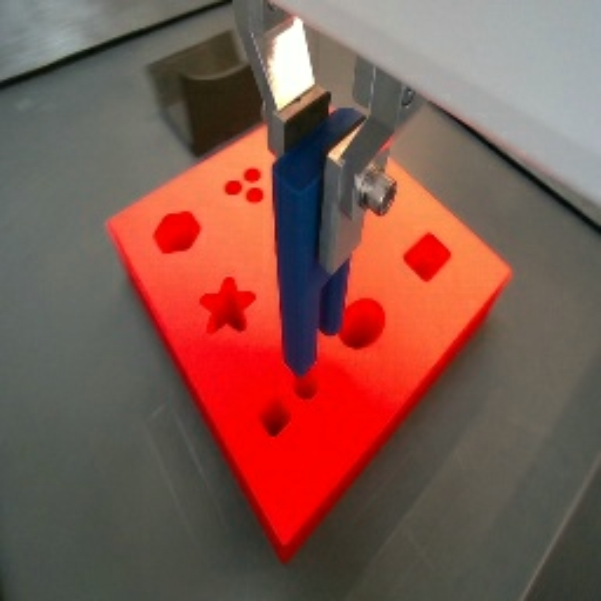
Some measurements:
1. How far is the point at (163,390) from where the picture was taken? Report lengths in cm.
Approximately 28.2 centimetres.
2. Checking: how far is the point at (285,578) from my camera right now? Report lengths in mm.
About 227 millimetres from the camera.
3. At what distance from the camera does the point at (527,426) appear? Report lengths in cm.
27.8 centimetres from the camera.
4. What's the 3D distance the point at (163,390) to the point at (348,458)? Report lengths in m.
Just about 0.150 metres.
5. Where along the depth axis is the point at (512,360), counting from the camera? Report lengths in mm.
It's about 303 millimetres away.
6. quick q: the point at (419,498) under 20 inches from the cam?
Yes.
